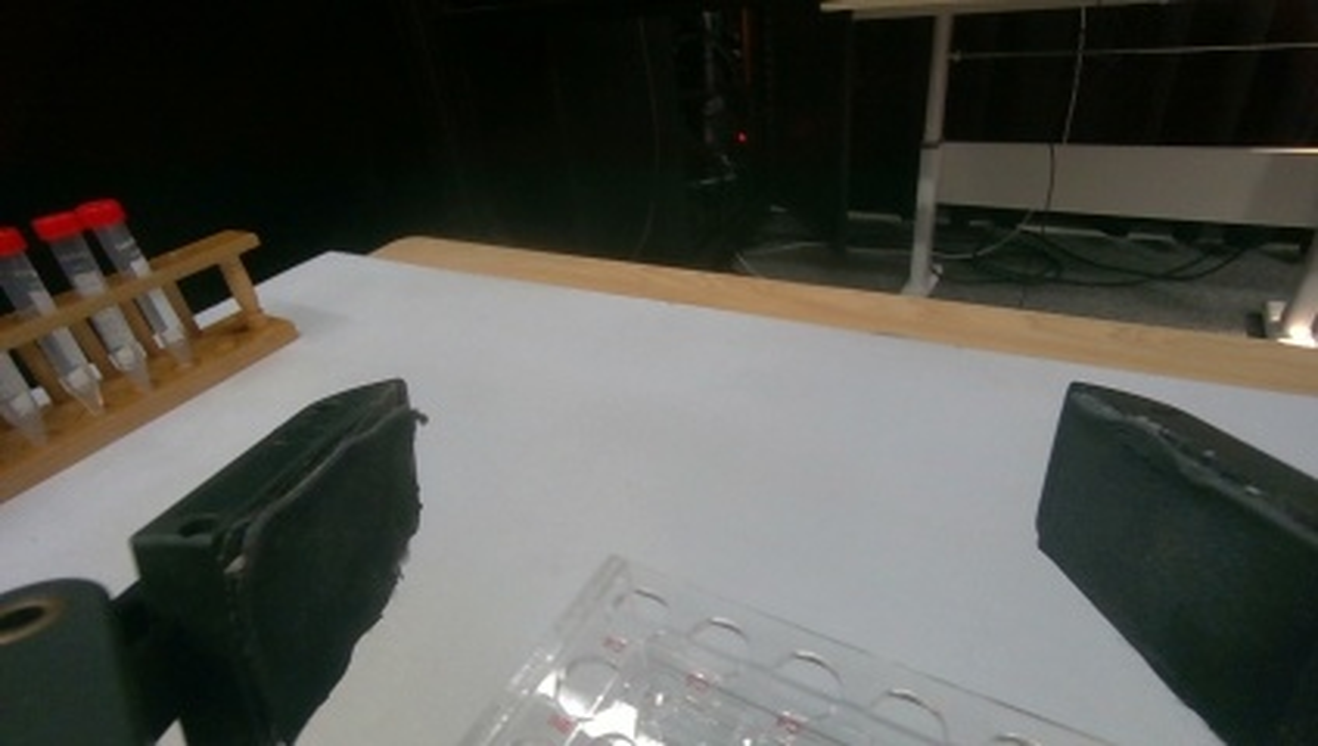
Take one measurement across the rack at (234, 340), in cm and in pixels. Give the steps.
True span ≈ 8.2 cm
Opposite edges: (89, 298), (154, 415)
Span in pixels = √((154 − 89)² + (415 − 298)²) = 134 px
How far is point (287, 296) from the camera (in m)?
0.596
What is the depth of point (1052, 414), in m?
0.345
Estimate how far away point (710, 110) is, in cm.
199.5
